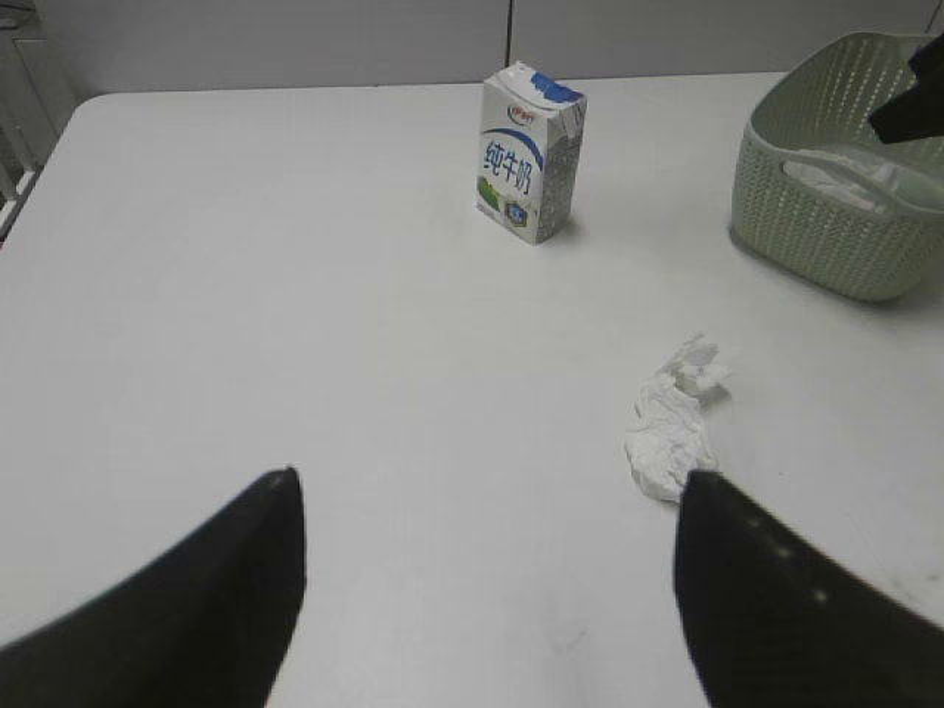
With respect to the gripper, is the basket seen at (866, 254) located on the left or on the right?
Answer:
right
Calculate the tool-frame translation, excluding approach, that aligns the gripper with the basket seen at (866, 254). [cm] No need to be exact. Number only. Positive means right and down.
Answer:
[24, 4]
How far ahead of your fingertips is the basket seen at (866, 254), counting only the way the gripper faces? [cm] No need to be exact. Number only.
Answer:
34
